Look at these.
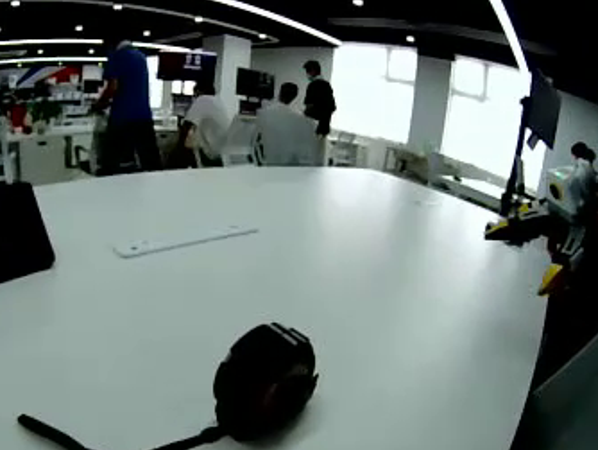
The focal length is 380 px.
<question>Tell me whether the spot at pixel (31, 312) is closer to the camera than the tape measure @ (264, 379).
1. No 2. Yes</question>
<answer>1.</answer>
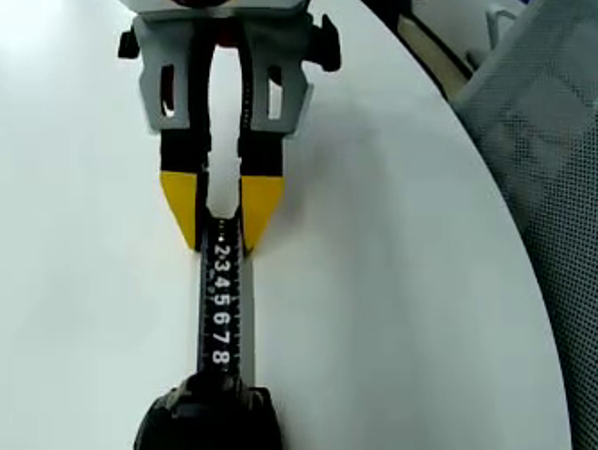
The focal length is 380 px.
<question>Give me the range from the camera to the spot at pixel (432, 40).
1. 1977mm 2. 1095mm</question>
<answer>1.</answer>
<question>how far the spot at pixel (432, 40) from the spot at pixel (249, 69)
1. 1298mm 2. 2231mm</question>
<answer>2.</answer>
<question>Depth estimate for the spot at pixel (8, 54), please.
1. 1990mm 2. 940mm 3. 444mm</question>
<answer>3.</answer>
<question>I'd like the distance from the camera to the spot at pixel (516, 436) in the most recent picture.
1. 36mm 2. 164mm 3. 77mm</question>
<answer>2.</answer>
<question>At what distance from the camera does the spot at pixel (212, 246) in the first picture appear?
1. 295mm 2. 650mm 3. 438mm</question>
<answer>2.</answer>
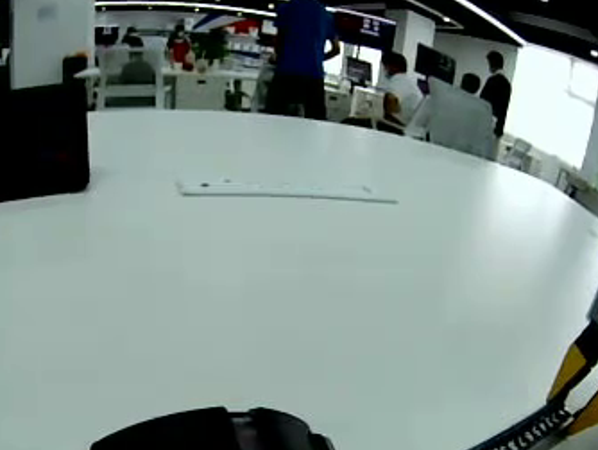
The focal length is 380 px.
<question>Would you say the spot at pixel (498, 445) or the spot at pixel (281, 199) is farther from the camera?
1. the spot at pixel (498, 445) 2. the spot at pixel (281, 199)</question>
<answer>2.</answer>
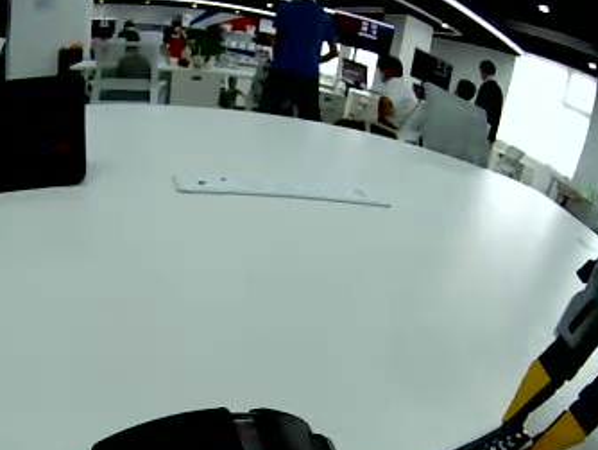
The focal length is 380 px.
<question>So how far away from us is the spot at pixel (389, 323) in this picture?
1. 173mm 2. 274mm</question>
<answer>2.</answer>
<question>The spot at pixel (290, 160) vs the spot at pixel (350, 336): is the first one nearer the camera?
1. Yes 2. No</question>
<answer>2.</answer>
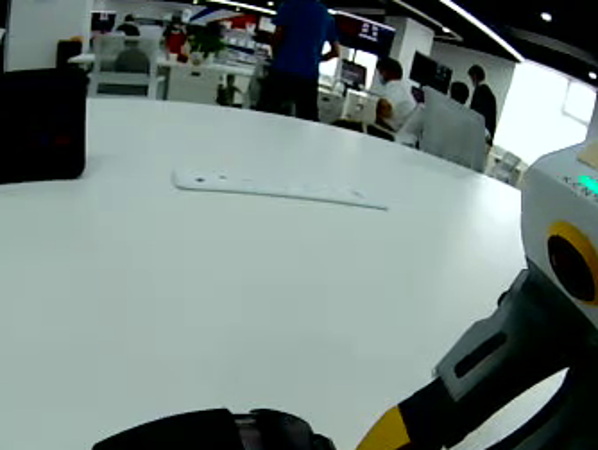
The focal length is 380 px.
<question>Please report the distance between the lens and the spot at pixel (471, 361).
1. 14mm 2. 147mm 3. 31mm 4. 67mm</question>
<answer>2.</answer>
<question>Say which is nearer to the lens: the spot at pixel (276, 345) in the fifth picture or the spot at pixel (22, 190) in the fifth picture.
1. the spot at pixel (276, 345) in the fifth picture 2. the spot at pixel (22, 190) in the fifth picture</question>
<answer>1.</answer>
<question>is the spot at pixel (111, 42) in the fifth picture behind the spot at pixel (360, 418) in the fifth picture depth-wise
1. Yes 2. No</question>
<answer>1.</answer>
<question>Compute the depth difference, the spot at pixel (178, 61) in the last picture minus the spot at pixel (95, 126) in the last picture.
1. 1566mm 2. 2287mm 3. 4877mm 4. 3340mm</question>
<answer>2.</answer>
